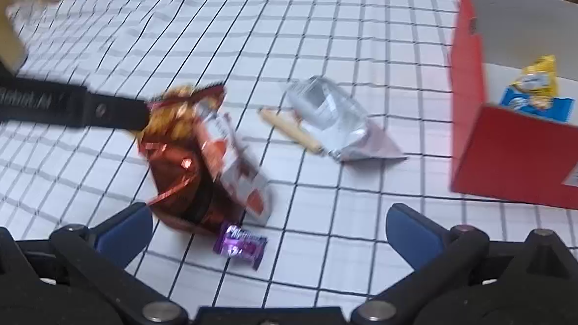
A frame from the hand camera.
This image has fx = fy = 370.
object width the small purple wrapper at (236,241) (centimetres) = 2.4
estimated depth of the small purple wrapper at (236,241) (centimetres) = 27.4
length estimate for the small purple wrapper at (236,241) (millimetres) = 38
